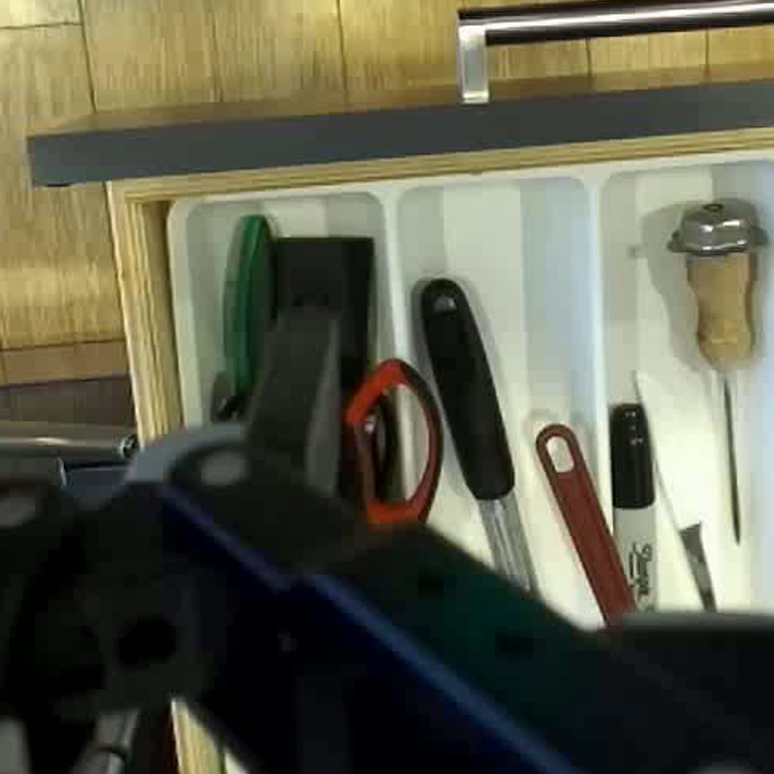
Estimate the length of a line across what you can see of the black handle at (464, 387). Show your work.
Real size ≈ 11.2 cm
Edge pixels: (437, 279), (492, 499)
Size in pixels = sqrt((492 - 437)^2 + (499 - 279)^2) = 227 px
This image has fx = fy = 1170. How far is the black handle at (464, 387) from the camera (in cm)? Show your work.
Distance from the camera = focal length * real size / size in pixels = 1170 * 11.2 / 227 = 57.7 cm
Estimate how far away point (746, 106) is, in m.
0.470
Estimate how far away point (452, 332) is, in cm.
56.8
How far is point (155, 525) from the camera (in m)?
0.114
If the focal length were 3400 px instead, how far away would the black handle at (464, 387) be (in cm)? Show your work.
Distance from the camera = focal length * real size / size in pixels = 3400 * 11.2 / 227 = 167.8 cm
